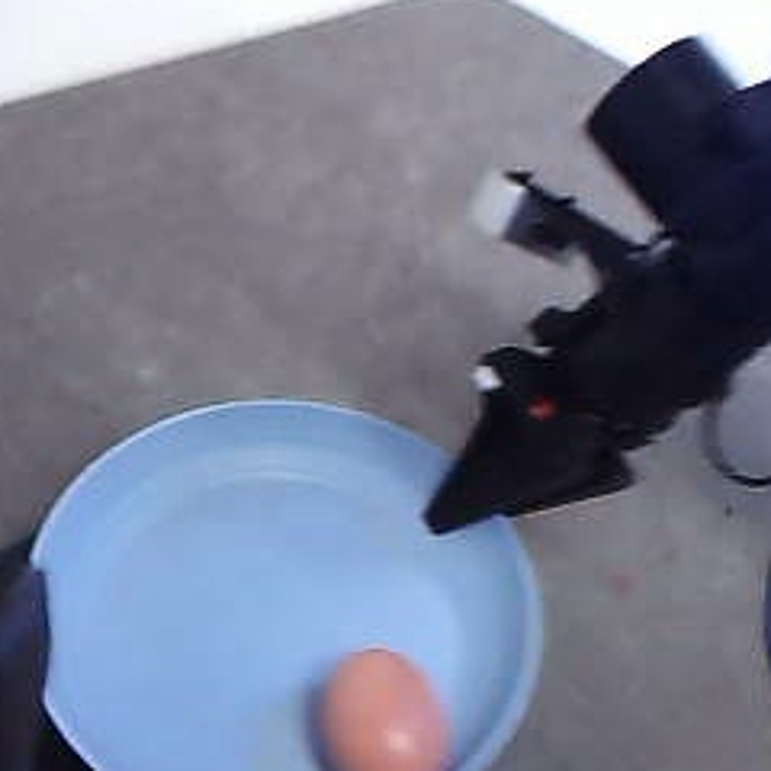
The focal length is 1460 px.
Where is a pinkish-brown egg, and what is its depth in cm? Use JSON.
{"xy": [383, 740], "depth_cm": 56.6}
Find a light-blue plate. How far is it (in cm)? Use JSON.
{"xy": [236, 547], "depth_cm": 67.5}
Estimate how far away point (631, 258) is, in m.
0.606
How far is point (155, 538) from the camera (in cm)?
67.2
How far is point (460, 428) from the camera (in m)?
0.787
